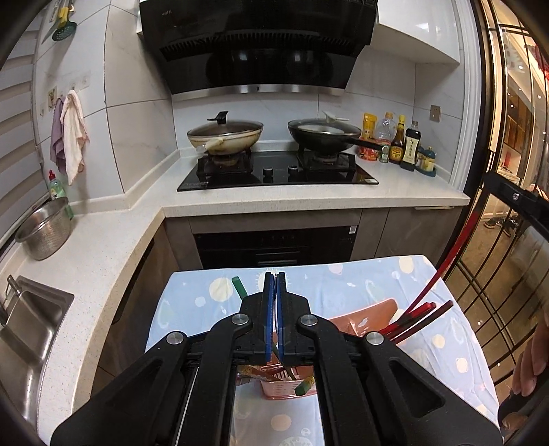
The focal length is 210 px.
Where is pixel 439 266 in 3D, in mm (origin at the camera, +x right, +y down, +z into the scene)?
(980, 260, 964)

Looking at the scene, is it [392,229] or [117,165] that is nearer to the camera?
[117,165]

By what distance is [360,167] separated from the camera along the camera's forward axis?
2.849 ft

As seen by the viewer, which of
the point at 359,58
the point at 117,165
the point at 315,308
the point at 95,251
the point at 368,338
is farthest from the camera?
the point at 359,58

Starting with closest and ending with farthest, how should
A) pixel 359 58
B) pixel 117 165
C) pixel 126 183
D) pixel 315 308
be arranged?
pixel 315 308 → pixel 117 165 → pixel 126 183 → pixel 359 58

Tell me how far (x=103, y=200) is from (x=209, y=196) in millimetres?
407

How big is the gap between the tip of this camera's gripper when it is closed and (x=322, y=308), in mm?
298

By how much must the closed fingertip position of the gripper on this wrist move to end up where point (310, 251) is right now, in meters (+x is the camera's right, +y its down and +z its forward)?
(0.133, 0.075, 0.645)

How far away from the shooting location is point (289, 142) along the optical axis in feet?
3.57

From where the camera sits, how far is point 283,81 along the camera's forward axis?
85.7 centimetres

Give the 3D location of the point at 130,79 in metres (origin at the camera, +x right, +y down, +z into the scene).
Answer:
(-0.523, -0.515, 0.492)

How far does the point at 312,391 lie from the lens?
23.3 cm

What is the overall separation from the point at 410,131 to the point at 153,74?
1.24m

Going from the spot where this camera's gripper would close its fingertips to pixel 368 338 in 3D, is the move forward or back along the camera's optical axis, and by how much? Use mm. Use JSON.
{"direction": "back", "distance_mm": 67}

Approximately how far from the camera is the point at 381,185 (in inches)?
28.87

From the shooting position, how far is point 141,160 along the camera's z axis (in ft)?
2.22

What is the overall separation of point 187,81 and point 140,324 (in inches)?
39.49

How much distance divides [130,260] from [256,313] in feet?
1.55

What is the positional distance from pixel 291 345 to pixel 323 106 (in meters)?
1.18

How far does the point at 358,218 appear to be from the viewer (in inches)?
27.85

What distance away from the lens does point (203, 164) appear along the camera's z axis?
79.4 centimetres

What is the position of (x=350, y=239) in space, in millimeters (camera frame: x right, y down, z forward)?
(285, 63, 760)

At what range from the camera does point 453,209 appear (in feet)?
2.39

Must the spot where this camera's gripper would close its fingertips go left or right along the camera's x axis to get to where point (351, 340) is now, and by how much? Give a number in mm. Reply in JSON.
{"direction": "right", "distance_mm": 31}

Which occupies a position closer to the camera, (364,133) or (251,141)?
(251,141)

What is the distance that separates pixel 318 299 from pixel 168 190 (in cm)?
63.2
